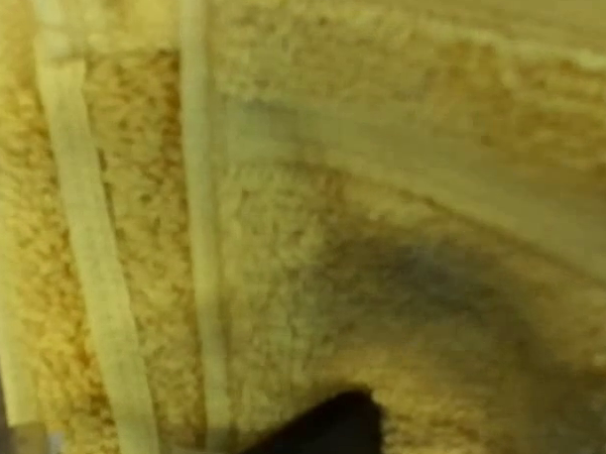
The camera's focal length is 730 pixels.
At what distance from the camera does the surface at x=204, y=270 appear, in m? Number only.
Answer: 0.126
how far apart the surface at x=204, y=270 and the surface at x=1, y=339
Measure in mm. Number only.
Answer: 36
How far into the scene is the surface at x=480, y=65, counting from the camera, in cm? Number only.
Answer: 10.9
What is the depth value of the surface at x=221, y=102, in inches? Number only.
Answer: 4.7
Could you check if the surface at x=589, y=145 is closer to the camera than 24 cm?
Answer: yes
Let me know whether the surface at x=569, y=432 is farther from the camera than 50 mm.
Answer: yes
